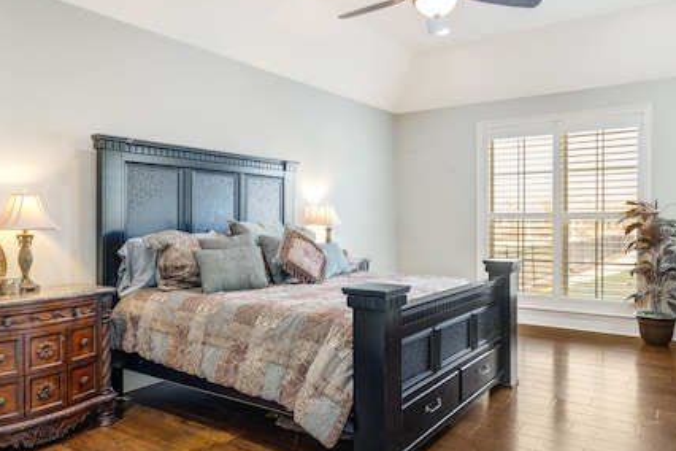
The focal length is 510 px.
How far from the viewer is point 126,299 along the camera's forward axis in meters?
3.54

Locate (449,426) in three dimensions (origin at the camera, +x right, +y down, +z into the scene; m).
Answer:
(0.69, 1.23, 3.09)

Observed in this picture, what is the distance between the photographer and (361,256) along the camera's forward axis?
647cm

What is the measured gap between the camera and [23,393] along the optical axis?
2859 mm

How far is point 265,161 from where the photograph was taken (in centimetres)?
496

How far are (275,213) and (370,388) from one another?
3.02 m

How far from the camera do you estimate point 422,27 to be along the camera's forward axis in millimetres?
5470

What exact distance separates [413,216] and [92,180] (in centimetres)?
427

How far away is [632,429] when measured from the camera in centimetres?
299

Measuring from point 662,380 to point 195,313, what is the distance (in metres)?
3.56

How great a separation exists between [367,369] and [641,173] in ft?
14.8

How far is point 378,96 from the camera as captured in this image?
6543mm

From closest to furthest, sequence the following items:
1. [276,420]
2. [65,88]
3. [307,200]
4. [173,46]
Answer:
[276,420] → [65,88] → [173,46] → [307,200]

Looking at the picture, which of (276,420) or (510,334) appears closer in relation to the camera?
(276,420)

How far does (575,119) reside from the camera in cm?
569

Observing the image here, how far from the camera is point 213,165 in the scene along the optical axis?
4.45 meters

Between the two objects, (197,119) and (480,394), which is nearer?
(480,394)

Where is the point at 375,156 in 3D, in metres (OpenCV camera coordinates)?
(0.50, -0.91, 6.69)

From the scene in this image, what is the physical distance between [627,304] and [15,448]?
217 inches

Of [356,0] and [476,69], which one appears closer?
[356,0]

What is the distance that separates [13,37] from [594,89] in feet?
17.9

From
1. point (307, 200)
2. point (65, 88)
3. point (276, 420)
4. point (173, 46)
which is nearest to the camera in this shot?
point (276, 420)

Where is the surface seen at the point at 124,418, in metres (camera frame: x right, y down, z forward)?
(-1.37, 1.24, 3.39)
